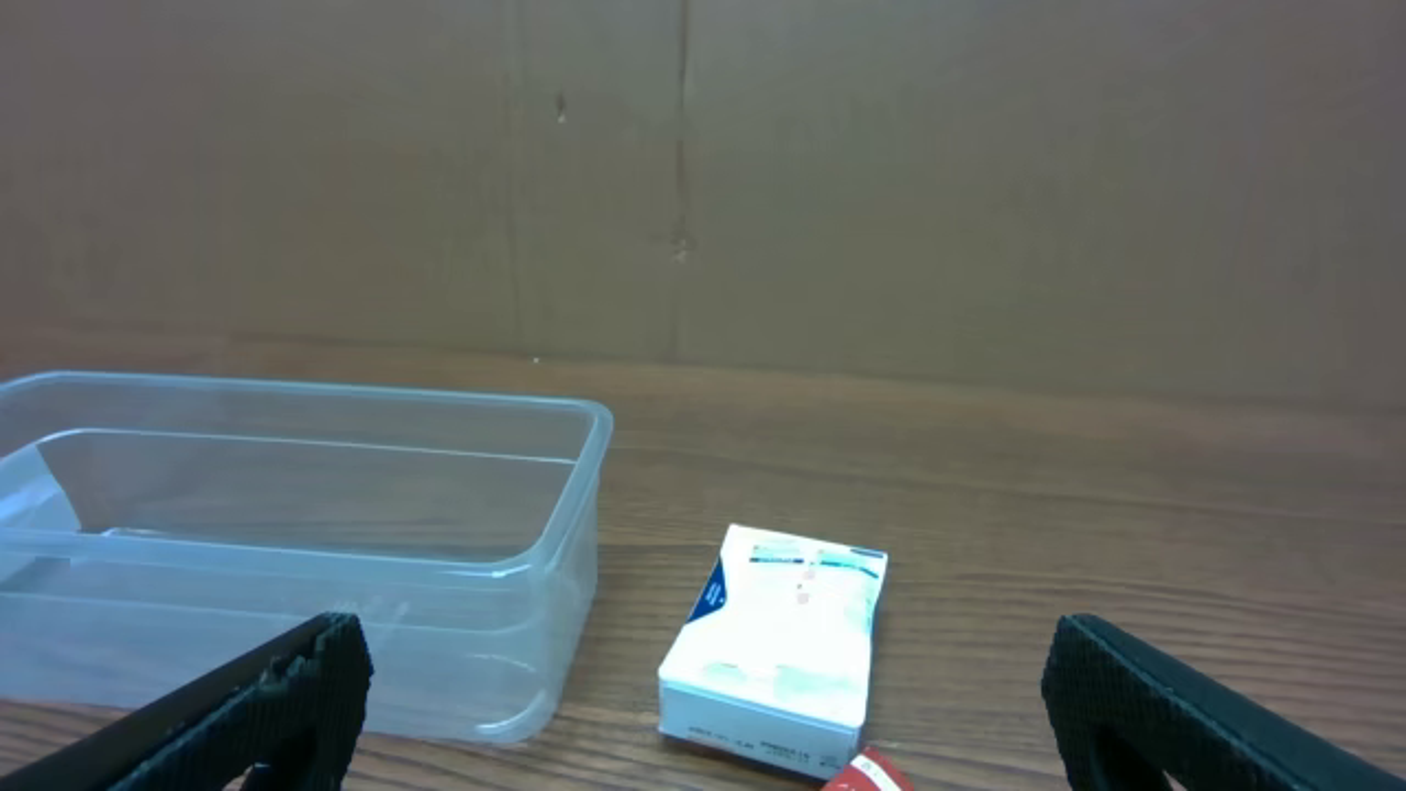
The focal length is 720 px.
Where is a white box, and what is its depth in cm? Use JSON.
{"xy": [763, 671], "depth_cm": 28.1}
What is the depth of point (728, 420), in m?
0.558
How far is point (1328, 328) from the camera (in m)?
0.572
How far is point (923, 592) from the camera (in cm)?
38.1
